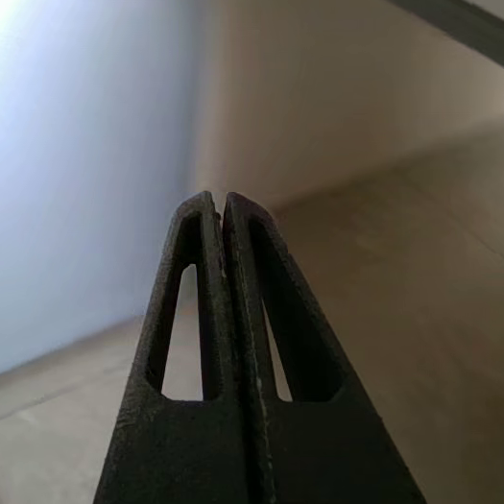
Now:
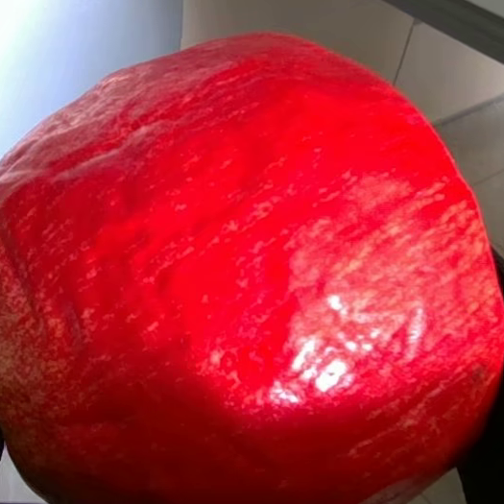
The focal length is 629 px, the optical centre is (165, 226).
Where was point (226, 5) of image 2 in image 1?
[249, 13]
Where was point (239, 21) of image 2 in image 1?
[262, 30]
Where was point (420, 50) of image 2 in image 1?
[443, 66]
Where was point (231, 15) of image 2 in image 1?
[254, 24]
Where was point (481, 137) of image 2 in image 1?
[503, 160]
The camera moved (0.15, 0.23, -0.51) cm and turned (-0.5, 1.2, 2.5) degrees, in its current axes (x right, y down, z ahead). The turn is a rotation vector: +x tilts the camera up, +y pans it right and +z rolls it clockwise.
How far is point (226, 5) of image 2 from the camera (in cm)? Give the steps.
Same point in image 1: (249, 13)
Lens distortion: small
With the camera's turn undone = (249, 13) rotated by (0.5, -1.2, -2.5) degrees = (226, 4)
Disparity in y = 4 - 5 = -1 px, too small to triangulate
Depth ≈ 101.2 cm
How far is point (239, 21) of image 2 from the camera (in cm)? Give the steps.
Same point in image 1: (262, 30)
Lens distortion: small
With the camera's turn undone = (262, 30) rotated by (0.5, -1.2, -2.5) degrees = (240, 21)
Disparity in x = 240 - 239 = 1 px, too small to triangulate
Depth ≈ 103.4 cm
